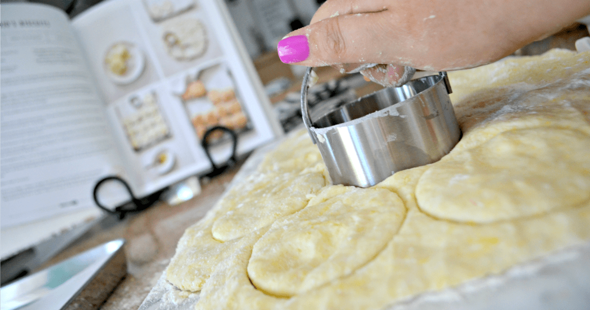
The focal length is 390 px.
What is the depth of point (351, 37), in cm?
18.5
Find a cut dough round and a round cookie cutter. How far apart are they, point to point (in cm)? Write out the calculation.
Cut dough round: at (325, 239), depth ≈ 17.6 cm
Round cookie cutter: at (383, 130), depth ≈ 19.2 cm
Offset across the image ≈ 5.8 cm
Depth offset = 19.2 - 17.6 = 1.6 cm
Distance = √(offset across the image² + depth offset²) = √(5.8² + 1.6²) = 6.0 cm
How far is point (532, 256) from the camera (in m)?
0.134
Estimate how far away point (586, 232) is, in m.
0.134
